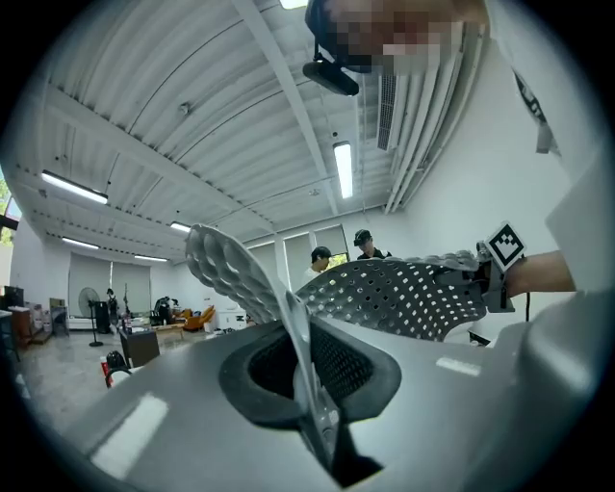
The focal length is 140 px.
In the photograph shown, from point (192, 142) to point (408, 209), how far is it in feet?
12.800

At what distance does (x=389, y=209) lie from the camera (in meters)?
2.992

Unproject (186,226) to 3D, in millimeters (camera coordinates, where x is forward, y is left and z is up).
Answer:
(2327, 2354, 374)

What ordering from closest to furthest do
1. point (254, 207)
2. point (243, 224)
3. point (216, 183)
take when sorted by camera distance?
point (216, 183), point (254, 207), point (243, 224)

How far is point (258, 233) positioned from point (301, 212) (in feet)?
4.693

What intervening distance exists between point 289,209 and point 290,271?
163.6 cm

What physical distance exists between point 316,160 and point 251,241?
10.924 feet

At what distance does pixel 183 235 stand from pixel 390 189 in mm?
4831

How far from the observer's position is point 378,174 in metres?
2.333

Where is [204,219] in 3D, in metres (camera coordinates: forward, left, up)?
(2.743, 2.236, 0.587)

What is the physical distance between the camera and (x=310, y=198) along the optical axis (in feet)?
9.391

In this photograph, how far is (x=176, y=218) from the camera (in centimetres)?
240.5

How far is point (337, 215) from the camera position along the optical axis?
10.933 feet

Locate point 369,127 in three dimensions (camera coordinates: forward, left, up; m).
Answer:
(1.400, -0.751, 1.449)

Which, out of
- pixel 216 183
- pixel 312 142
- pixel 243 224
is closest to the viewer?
pixel 312 142

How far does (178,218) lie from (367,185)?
3.939 meters

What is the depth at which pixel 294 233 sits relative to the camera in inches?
154.21

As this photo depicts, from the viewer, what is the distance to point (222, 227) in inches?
132.64

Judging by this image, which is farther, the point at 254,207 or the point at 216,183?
the point at 254,207

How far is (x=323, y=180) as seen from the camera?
2.046m

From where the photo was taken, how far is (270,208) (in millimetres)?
2971

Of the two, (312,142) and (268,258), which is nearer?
(312,142)

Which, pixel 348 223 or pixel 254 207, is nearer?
pixel 254 207
